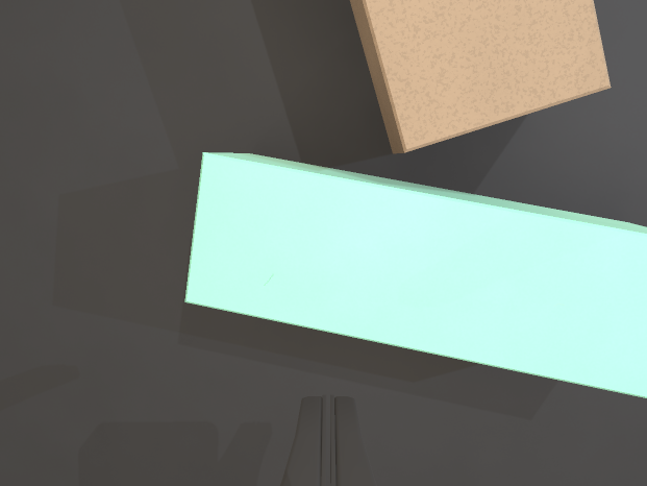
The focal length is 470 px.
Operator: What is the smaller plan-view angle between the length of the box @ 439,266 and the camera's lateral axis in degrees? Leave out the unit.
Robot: 10
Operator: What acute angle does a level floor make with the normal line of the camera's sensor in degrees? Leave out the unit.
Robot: 78
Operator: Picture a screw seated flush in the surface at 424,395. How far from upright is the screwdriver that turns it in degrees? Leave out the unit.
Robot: 0
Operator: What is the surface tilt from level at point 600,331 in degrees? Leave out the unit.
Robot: 0
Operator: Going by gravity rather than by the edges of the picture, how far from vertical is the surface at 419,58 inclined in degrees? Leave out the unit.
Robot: 90
